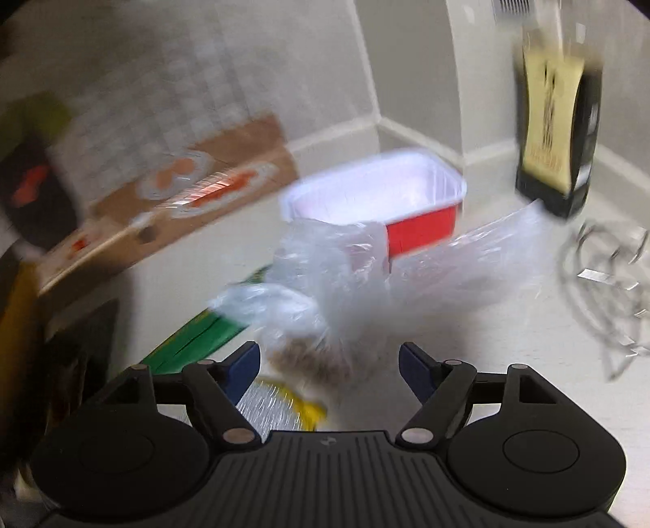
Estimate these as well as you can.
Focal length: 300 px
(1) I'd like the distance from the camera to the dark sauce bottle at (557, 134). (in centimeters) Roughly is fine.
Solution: 21 centimeters.
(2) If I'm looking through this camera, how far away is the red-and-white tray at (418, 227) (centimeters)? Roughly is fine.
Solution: Around 27 centimeters.
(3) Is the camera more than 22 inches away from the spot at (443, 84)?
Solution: no
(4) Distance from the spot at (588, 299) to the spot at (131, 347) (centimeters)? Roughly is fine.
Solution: That's roughly 52 centimeters.
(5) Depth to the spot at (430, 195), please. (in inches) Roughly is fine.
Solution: Close to 13 inches.
